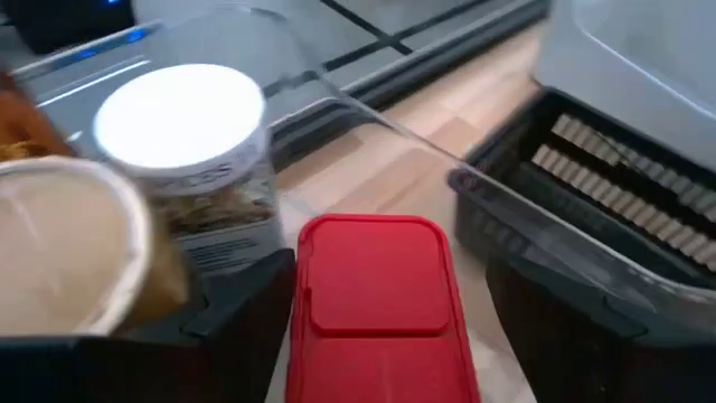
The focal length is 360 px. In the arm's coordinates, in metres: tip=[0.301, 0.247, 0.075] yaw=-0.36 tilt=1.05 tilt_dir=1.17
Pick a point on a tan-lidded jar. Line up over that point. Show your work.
Tan-lidded jar: at (93, 273)
Where the gripper would land: (394, 267)
Offset right in the picture: about -0.063 m
Offset up in the picture: about -0.023 m
Picture right, in the arm's axes = (cos(yaw), sin(yaw)) = (cos(-0.36), sin(-0.36)) = (0.936, -0.352)
Picture up, in the arm's axes = (-sin(yaw), cos(yaw)) = (0.352, 0.936)
Move = offset right * picture right + offset up * picture up = -0.063 * (0.936, -0.352) + (-0.023) * (0.352, 0.936) = (-0.067, 0.001) m
New position = tip + move = (0.301, 0.247) + (-0.067, 0.001) = (0.234, 0.248) m
Length of the move = sqrt((-0.067)^2 + 0.001^2) = 0.067 m
Lined up already (within 0.02 m)? 0.067 >= 0.02, so no
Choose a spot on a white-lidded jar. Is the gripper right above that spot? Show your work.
White-lidded jar: at (182, 134)
Where the gripper would land: (394, 267)
Offset right in the picture: about -0.058 m
Offset up in the picture: about 0.019 m
Picture right, in the arm's axes = (cos(yaw), sin(yaw)) = (cos(-0.36), sin(-0.36)) = (0.936, -0.352)
Picture up, in the arm's axes = (-sin(yaw), cos(yaw)) = (0.352, 0.936)
Move = offset right * picture right + offset up * picture up = -0.058 * (0.936, -0.352) + 0.019 * (0.352, 0.936) = (-0.048, 0.038) m
New position = tip + move = (0.301, 0.247) + (-0.048, 0.038) = (0.253, 0.285) m
Length of the move = sqrt((-0.048)^2 + 0.038^2) = 0.061 m
Lined up (within 0.02 m)? 0.061 >= 0.02, so no
